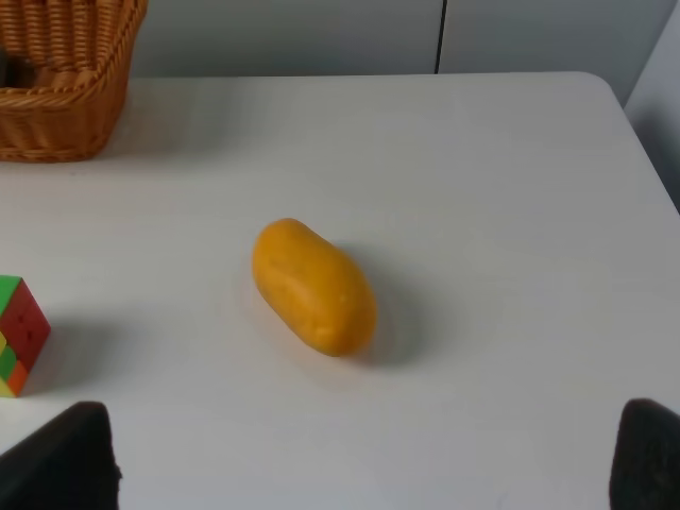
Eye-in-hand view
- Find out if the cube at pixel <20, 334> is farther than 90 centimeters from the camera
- Nope.
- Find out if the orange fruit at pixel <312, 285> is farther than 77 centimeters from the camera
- Nope.
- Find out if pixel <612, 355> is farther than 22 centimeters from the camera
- Yep.
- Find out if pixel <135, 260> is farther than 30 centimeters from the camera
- Yep.
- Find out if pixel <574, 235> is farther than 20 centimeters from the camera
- Yep.
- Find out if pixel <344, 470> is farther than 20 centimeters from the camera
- Yep.
